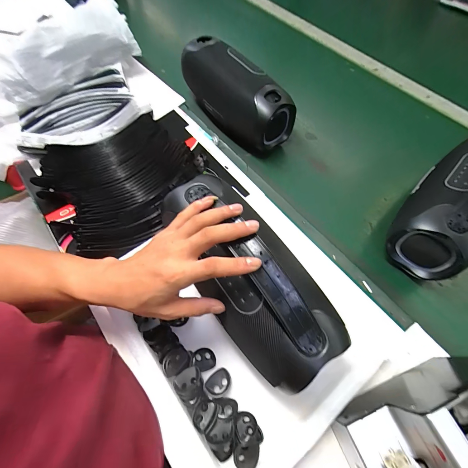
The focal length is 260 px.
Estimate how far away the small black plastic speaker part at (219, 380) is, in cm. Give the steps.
Edges: (228, 372), (208, 393)
Actual size ≈ 3.9 cm
Size in pixels = √((228 - 208)² + (393 - 372)²) = 29 px
Depth = focal length · actual size / size in pixels = 260 · 3.9 / 29 = 35.0 cm
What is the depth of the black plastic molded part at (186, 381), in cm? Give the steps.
Edges: (174, 390), (201, 376)
Actual size ≈ 4.0 cm
Size in pixels = √((201 - 174)² + (390 - 376)²) = 30 px
Depth = focal length · actual size / size in pixels = 260 · 4.0 / 30 = 34.7 cm
